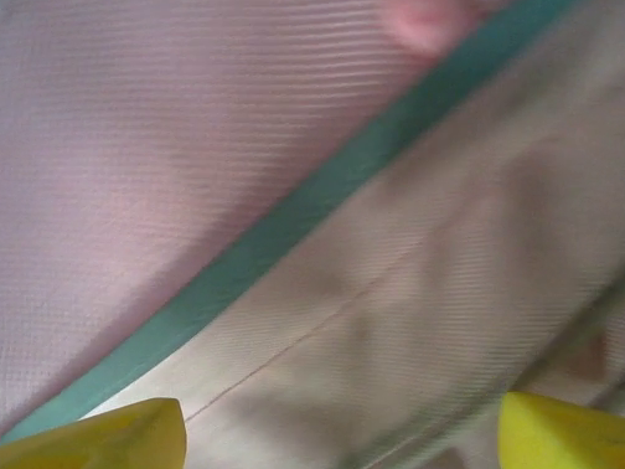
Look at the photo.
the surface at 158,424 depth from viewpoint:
82 millimetres
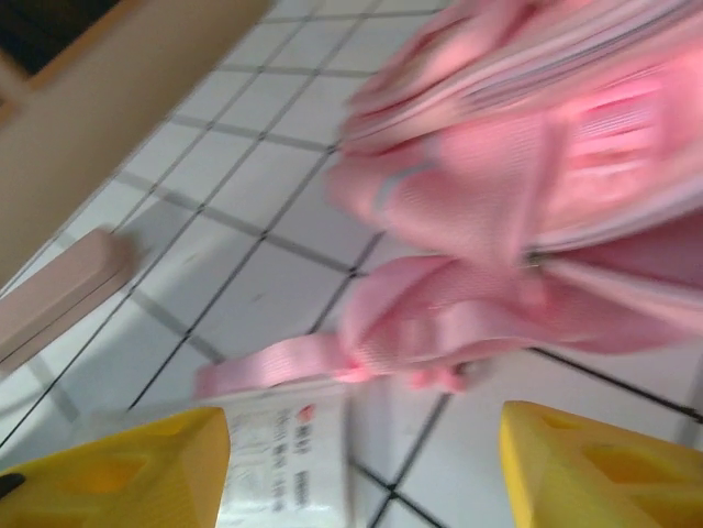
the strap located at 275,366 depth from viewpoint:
284 millimetres
